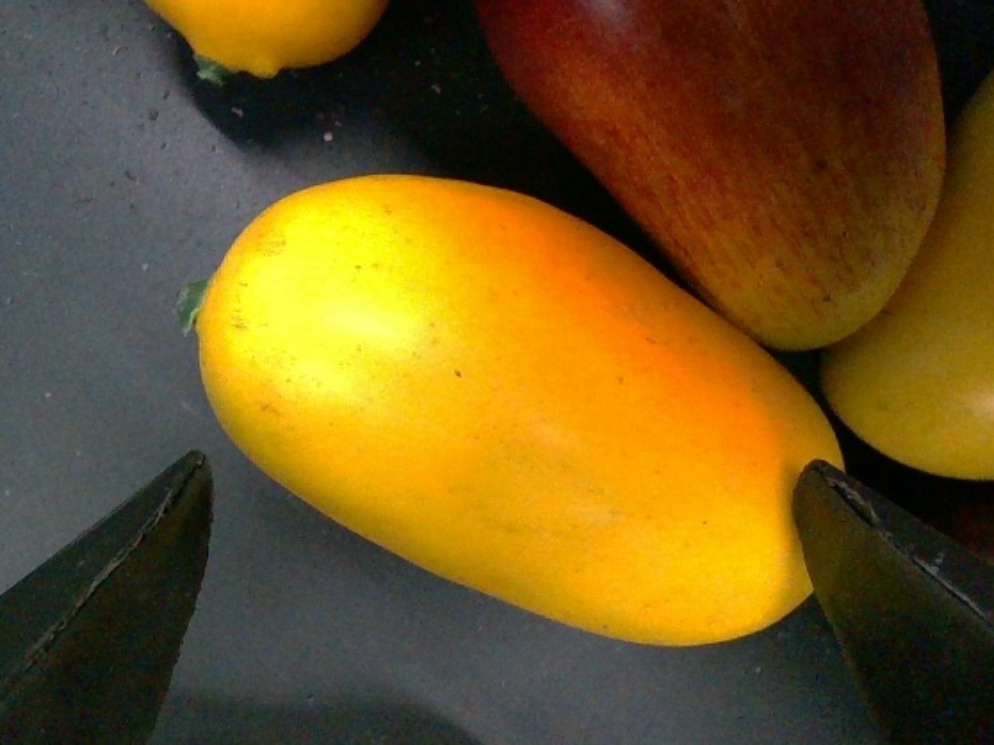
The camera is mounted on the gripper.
Query: If the dark red fruit at <731, 88> and the mango at <497, 405> got mixed up and traded places, where would the mango at <497, 405> sit relative to the dark red fruit at <731, 88> afterward, right or left? Format: JSON
Result: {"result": "right"}
Query: Would pushing the mango at <497, 405> toward the dark red fruit at <731, 88> send it rightward in this image? Format: JSON
Result: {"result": "yes"}
